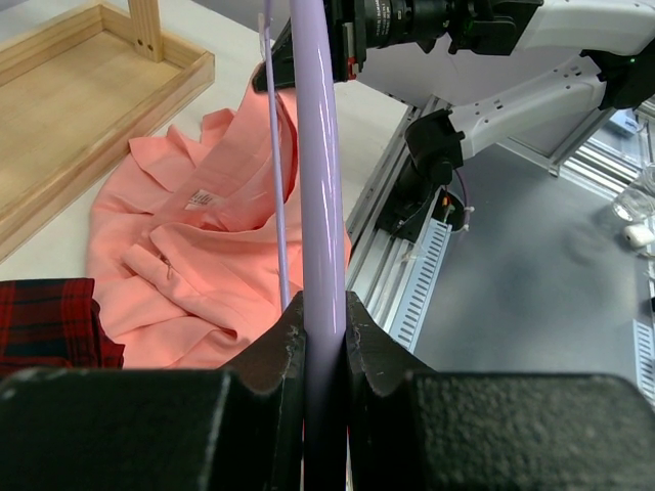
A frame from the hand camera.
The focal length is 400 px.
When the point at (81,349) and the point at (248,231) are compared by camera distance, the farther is the point at (248,231).
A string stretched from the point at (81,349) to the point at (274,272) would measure 24.2 centimeters.
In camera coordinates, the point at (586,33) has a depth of 43.5 centimeters.
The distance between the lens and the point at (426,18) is 38.8 centimeters.
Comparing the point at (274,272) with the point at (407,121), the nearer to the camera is the point at (274,272).
